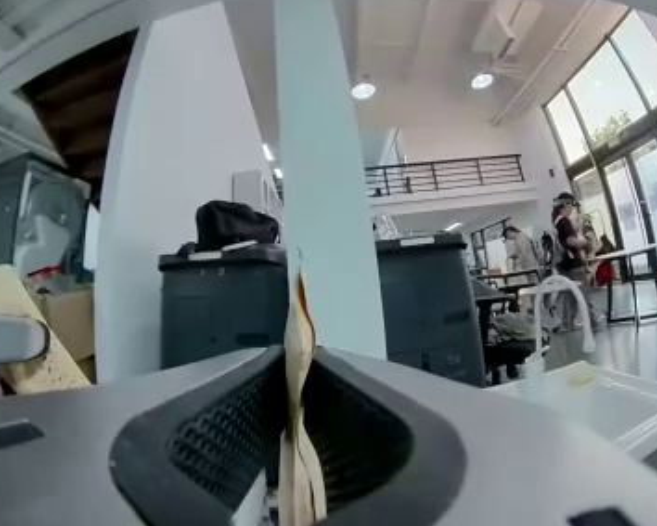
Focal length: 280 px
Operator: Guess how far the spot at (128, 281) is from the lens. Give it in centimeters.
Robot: 100.0 cm.
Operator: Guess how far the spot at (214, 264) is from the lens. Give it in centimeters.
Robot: 98.5 cm.
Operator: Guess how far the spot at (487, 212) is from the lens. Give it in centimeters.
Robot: 613.4 cm.
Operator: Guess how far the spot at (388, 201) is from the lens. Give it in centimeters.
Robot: 630.1 cm.
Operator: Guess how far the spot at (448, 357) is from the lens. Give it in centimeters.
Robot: 103.9 cm.
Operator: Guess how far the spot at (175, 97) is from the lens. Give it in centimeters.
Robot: 130.7 cm.
